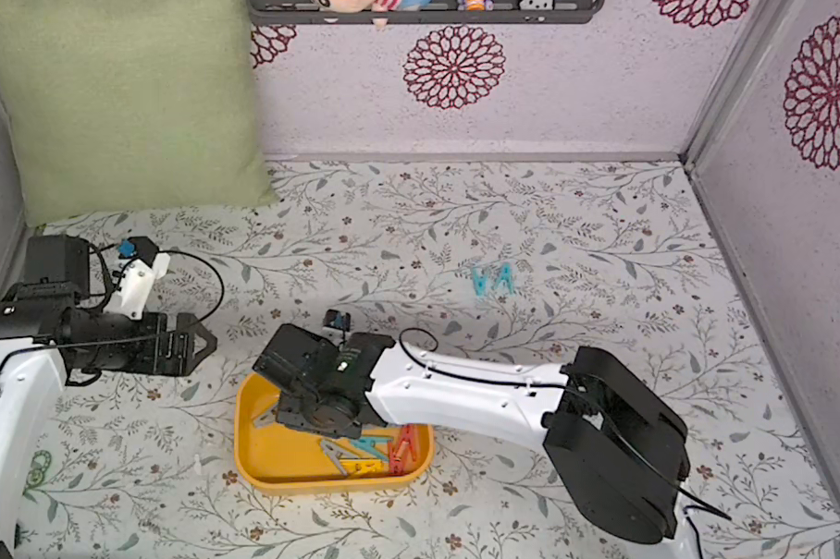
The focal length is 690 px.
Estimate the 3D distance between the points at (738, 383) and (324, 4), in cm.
77.6
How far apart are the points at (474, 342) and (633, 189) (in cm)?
44.2
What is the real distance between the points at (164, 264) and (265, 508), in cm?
33.6
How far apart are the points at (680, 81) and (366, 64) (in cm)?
53.9
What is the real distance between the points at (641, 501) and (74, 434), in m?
0.717
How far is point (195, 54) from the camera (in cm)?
97.4
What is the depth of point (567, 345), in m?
1.005
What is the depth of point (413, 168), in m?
1.237
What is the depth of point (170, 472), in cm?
88.7
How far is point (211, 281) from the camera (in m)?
1.076
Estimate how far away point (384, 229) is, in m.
1.143
